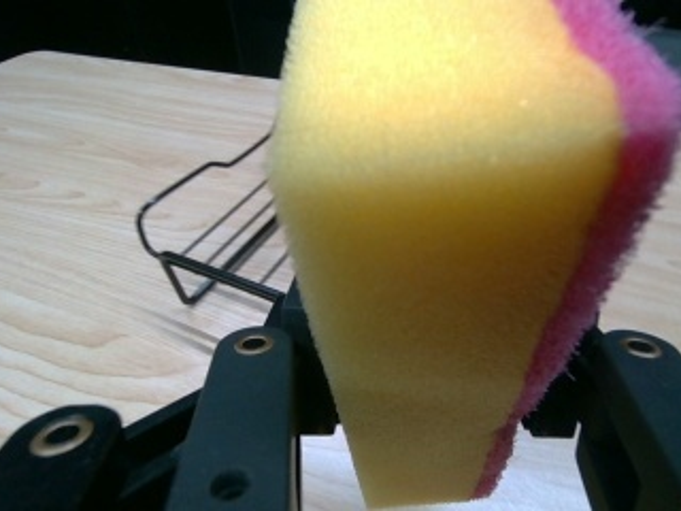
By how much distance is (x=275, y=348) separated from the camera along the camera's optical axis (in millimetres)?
75

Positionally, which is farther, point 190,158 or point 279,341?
point 190,158

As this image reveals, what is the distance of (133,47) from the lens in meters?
1.418

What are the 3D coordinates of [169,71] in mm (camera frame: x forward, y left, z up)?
(559, 199, 216)

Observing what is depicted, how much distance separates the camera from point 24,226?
1.159ft

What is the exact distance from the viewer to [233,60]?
1.535m

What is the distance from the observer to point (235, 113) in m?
0.461

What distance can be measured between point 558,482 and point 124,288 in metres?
0.258

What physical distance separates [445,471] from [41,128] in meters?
0.525

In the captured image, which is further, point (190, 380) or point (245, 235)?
point (245, 235)

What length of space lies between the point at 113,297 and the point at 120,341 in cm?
3.7

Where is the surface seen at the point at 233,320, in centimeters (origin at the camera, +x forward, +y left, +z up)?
(26.5, 5.9, -3.6)

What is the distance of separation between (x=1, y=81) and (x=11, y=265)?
0.371 m

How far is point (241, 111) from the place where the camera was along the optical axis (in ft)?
1.517

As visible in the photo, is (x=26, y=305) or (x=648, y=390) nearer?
(x=648, y=390)

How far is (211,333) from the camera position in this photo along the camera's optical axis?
0.260m

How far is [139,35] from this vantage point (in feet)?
4.604

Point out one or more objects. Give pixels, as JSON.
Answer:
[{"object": "sponge", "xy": [443, 233]}]
